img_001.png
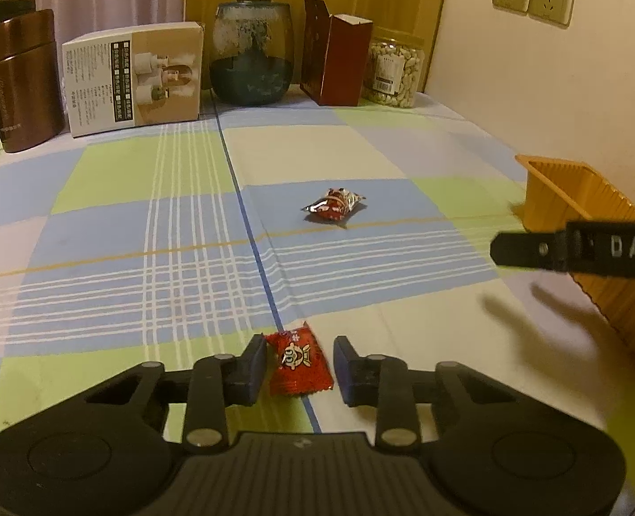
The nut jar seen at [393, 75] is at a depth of 0.486 m.
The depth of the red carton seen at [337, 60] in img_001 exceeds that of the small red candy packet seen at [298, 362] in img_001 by 0.274 m.
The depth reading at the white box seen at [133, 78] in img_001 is 0.319 m.
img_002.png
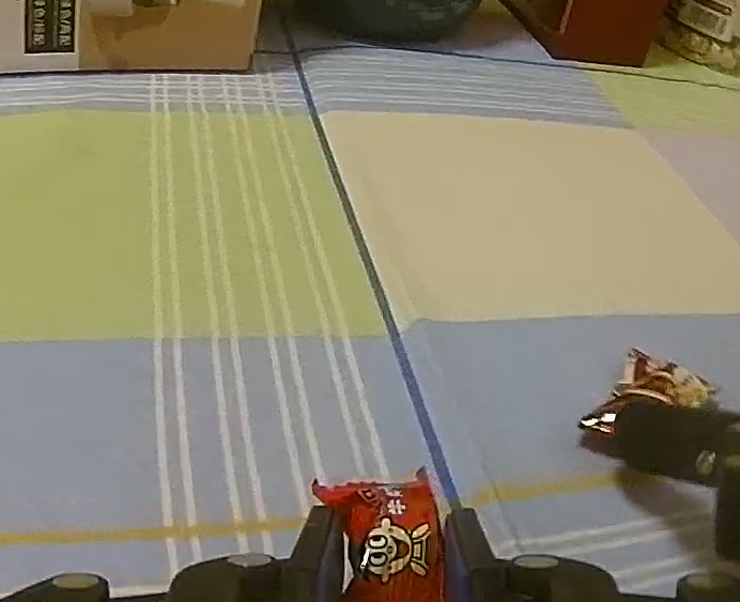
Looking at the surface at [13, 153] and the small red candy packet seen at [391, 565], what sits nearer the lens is the small red candy packet seen at [391, 565].
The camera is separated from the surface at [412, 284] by 0.278 m.
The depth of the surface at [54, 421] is 0.208 m.
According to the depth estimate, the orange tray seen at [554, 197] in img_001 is 0.235 m from the camera.
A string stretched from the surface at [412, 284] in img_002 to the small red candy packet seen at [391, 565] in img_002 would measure 0.146 m.
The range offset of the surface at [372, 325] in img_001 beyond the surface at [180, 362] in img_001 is 0.034 m.
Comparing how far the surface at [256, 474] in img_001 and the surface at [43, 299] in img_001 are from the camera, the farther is the surface at [43, 299] in img_001.
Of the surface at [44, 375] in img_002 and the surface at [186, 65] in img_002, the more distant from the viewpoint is the surface at [186, 65] in img_002.
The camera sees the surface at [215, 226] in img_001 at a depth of 0.239 m.
